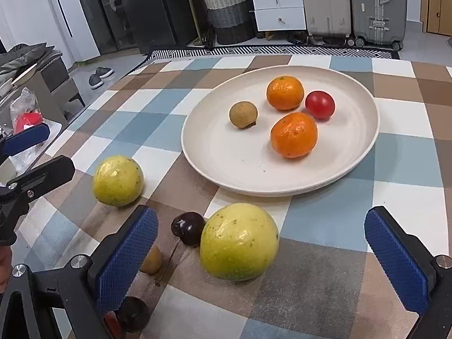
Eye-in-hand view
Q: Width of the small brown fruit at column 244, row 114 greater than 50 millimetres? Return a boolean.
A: False
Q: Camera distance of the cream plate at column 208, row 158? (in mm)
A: Roughly 241 millimetres.
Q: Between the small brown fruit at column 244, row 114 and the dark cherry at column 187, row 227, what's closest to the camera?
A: The dark cherry is nearer.
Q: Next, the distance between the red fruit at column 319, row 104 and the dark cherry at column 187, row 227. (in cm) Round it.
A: Roughly 17 centimetres.
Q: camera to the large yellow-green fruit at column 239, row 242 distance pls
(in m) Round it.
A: I'd say 0.13 metres.
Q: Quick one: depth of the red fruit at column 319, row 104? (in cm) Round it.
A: It's 24 centimetres away.
